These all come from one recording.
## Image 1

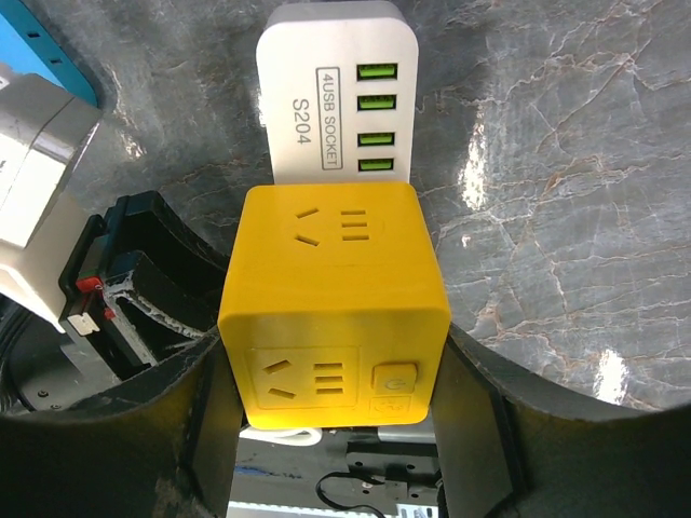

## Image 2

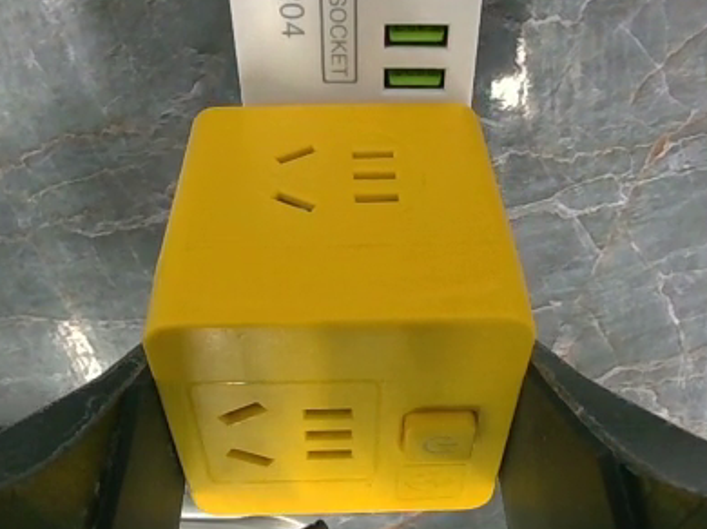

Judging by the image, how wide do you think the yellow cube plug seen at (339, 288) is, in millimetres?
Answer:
about 58 millimetres
